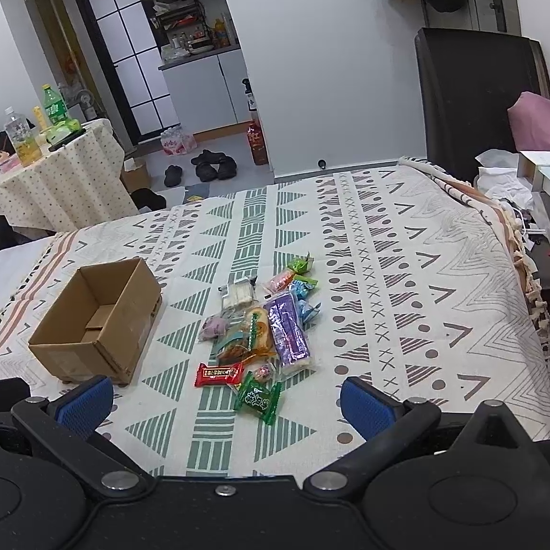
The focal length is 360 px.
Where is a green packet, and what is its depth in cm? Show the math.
Location: (253, 394)
Edge pixels: (237, 390), (277, 405)
Apparent size = √((277 − 237)² + (405 − 390)²) = 43 px
True size ≈ 5.2 cm
Depth = focal length × true size ÷ apparent size = 360 × 5.2 ÷ 43 = 43.5 cm
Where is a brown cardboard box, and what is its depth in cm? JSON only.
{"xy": [111, 345], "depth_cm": 47.3}
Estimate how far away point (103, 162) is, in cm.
116.5
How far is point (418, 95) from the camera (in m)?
1.369
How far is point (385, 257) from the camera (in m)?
0.558
